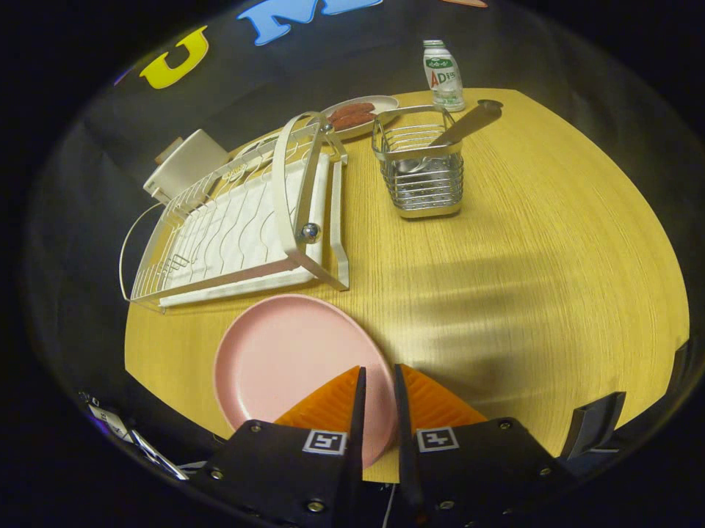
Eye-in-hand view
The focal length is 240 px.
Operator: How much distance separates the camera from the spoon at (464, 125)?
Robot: Around 10.9 centimetres.
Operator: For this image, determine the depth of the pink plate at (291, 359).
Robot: Around 20.2 centimetres.
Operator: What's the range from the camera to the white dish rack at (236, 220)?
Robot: Around 34.8 centimetres.
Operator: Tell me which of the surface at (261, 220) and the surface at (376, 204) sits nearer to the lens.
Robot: The surface at (376, 204).
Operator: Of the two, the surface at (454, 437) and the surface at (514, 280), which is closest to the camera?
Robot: The surface at (454, 437).
